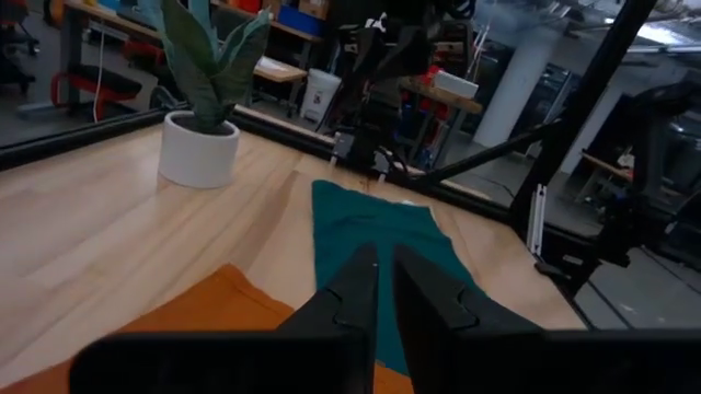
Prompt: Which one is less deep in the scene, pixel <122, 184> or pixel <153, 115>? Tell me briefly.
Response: Closer: pixel <122, 184>

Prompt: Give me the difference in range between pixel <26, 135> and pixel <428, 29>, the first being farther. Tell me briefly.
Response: Roughly 164.8 centimeters.

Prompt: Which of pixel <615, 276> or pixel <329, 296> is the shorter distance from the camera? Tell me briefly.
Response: Looks like pixel <329, 296>.

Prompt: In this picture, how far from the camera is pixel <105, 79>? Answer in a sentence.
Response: I'd estimate 245.3 centimeters.

